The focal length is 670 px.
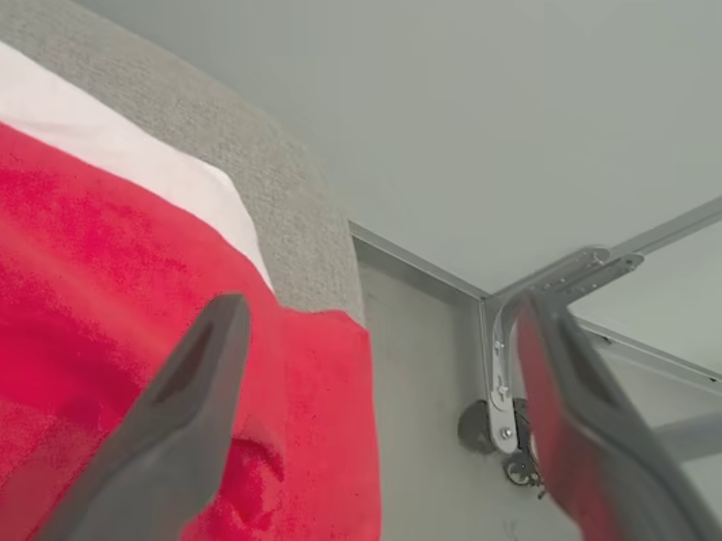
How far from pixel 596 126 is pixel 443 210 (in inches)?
7.93

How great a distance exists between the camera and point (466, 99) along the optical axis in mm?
641

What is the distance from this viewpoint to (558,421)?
0.277 feet

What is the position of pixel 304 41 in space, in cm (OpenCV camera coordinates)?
(-5.1, -20.6, 59.6)

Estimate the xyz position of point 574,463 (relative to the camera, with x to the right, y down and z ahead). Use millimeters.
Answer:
(26, 23, 81)

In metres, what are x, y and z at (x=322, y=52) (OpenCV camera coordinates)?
(-0.036, -0.198, 0.603)

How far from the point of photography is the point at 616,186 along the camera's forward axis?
0.734 m

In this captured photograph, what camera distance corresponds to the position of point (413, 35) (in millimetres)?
585

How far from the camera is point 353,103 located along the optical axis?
65.3cm

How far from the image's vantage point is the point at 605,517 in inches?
2.87

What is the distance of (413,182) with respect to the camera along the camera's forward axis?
74.6 cm

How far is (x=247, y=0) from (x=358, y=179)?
244mm

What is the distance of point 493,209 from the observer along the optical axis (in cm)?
78.2

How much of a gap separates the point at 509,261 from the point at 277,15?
45.2 centimetres

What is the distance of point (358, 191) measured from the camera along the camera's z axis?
763 mm

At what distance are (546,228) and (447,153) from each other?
0.183 m

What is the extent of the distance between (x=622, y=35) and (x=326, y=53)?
260 mm
